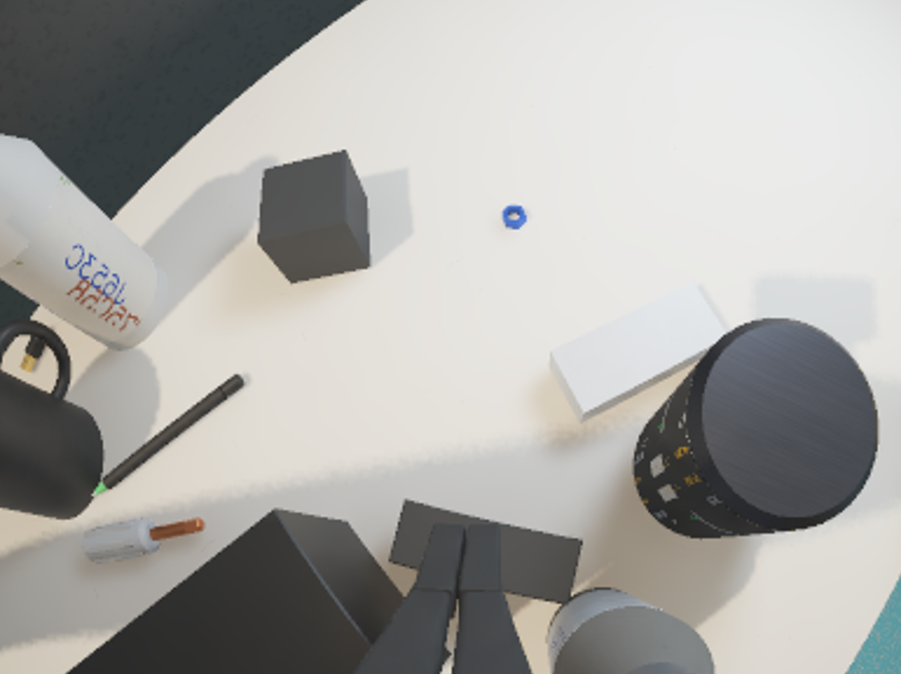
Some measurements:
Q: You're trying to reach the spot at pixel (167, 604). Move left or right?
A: Left.
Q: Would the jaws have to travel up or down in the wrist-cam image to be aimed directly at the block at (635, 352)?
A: Up.
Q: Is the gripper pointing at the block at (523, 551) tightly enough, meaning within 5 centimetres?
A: Yes.
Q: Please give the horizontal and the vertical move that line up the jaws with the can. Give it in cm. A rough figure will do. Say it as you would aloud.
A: Right: nine centimetres / up: three centimetres.
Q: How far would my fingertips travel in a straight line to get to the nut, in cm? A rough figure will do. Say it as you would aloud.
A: Twenty-one centimetres.
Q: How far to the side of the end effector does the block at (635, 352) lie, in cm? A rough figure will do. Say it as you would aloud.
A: Right: eight centimetres.
